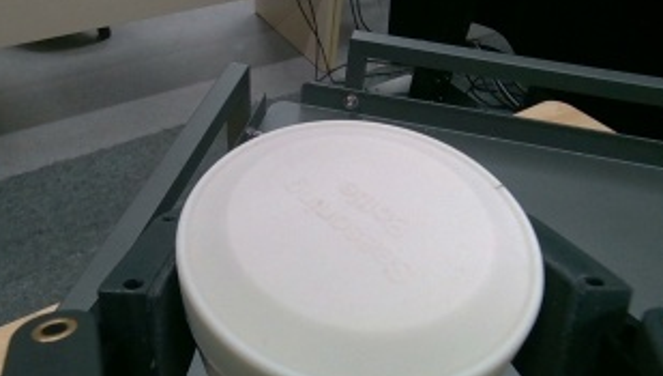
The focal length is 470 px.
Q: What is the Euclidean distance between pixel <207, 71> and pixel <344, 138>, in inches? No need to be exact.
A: 78
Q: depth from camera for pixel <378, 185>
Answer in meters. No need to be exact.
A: 0.08
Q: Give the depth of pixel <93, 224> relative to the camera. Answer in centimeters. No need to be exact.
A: 130
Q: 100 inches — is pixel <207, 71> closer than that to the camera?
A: Yes
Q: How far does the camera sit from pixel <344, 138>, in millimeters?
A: 90
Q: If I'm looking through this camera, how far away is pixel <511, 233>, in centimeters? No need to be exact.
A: 8
